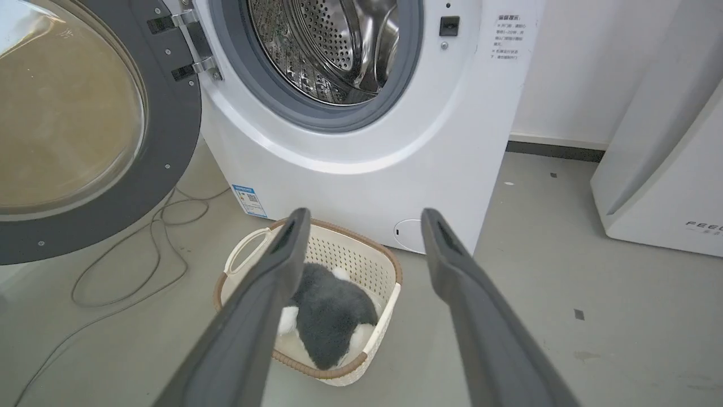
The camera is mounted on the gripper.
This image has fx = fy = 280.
Looking at this photo, is the point at (91, 330) or the point at (418, 55) farther from where the picture was taken?
A: the point at (418, 55) B: the point at (91, 330)
=> B
How far from the camera would you say the point at (573, 113) is?
A: 49 centimetres B: 196 centimetres C: 78 centimetres D: 124 centimetres
=> C
Give me the range from the camera to the point at (464, 180).
A: 46 centimetres B: 25 centimetres
=> A
Camera-to-point at (153, 104) range?
A: 10 centimetres B: 43 centimetres C: 20 centimetres
=> B
Length of the straight line joining the point at (464, 180) and the point at (153, 104)?
A: 78 centimetres B: 51 centimetres C: 34 centimetres
=> B
Give me the depth of the point at (366, 152).
A: 74 centimetres B: 51 centimetres
=> B
